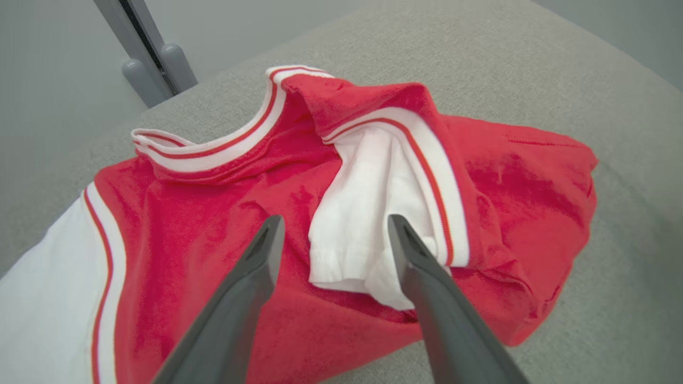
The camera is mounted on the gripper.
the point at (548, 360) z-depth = 0.167 m.
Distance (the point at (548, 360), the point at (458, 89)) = 0.252 m.
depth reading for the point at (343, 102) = 0.143 m.
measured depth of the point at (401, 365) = 0.152 m.
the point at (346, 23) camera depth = 0.329 m.
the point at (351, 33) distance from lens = 0.315 m.
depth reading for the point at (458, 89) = 0.277 m.
